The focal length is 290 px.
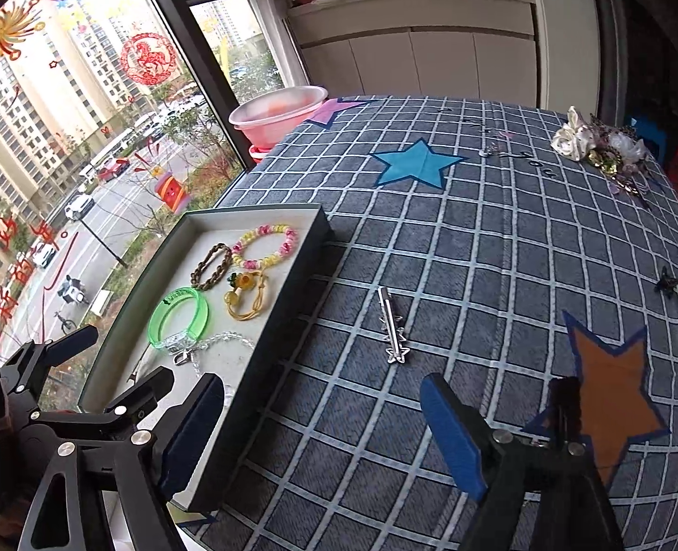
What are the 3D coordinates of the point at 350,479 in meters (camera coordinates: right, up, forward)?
(0.009, -0.133, 0.157)

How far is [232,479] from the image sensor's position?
0.553 ft

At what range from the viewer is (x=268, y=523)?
143 millimetres

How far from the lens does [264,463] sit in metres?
0.175

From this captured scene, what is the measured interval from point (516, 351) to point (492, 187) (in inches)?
7.75

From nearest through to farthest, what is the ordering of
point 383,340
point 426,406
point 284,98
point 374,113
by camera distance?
point 426,406 < point 383,340 < point 374,113 < point 284,98

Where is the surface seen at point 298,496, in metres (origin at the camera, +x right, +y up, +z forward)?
(-0.026, -0.149, 0.154)

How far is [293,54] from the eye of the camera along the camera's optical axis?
111.1cm

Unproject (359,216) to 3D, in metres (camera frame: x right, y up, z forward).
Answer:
(0.022, 0.063, 0.309)

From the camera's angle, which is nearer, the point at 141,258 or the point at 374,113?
the point at 374,113

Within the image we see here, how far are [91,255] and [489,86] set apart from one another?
172.0cm

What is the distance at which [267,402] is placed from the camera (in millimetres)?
205

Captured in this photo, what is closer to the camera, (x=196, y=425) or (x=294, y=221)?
(x=196, y=425)

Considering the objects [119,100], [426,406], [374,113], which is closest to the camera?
[426,406]

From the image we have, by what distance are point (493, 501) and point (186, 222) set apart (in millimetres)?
417

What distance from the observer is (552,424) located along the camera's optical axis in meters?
0.139

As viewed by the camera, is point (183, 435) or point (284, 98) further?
point (284, 98)

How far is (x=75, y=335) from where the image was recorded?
0.508ft

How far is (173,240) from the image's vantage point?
1.115 ft

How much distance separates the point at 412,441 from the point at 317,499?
0.245ft

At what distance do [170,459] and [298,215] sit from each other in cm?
26.6

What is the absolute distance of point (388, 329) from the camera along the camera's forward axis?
214 millimetres

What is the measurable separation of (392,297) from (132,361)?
0.290 metres
